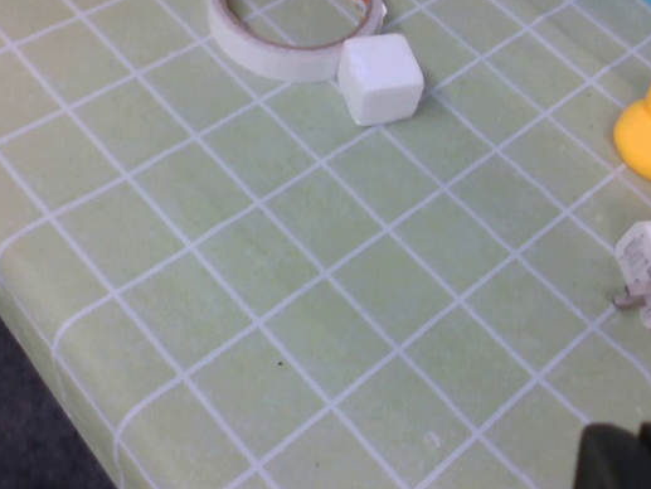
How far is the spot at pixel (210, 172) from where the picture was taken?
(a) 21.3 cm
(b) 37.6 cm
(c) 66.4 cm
b
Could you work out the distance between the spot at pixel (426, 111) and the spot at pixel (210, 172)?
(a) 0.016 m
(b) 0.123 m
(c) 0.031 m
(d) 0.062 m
b
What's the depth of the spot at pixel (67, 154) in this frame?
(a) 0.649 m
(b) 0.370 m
b
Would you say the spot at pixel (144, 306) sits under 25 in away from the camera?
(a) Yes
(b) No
a
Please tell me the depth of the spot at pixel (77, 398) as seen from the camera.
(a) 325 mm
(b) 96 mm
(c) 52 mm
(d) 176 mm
a
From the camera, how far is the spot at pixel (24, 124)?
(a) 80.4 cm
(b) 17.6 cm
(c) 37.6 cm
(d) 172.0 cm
c
